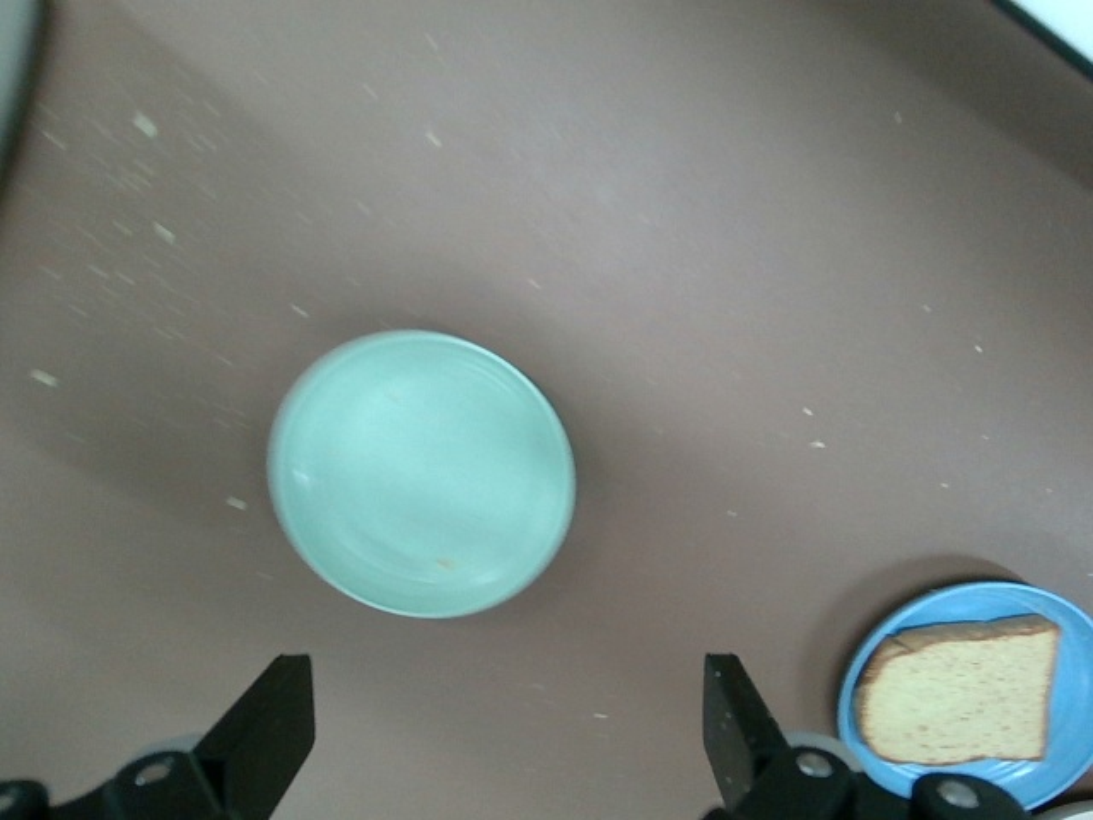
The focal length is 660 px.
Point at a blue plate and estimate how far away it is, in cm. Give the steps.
Position in the image: (422, 486)
Opposite edges: (359, 600), (484, 349)
Size in pixels = √((484 − 359)² + (600 − 349)²) = 280 px
True size ≈ 20.0 cm
Depth = focal length × true size ÷ size in pixels = 660 × 20.0 ÷ 280 = 47.1 cm
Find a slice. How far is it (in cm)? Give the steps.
Position in the image: (950, 692)
Opposite edges: (856, 697), (1050, 686)
Size in pixels = √((1050 − 856)² + (697 − 686)²) = 194 px
True size ≈ 13.8 cm
Depth = focal length × true size ÷ size in pixels = 660 × 13.8 ÷ 194 = 46.9 cm
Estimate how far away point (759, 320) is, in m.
0.44
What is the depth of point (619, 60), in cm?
40.1
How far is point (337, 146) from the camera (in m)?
0.41
